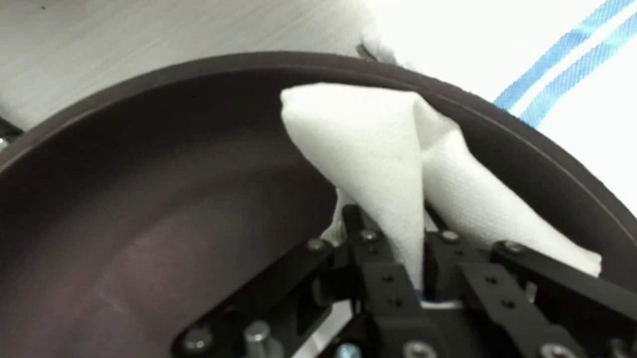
Along the viewing direction, how far away is the point at (93, 105)?
1) 75 mm
2) 117 mm

2

Depth reading at the point at (618, 134)?
1) 83 mm
2) 41 mm
3) 21 mm
4) 166 mm

4

Which one is more in the foreground, the point at (419, 342) or the point at (189, 211)?
1) the point at (419, 342)
2) the point at (189, 211)

1

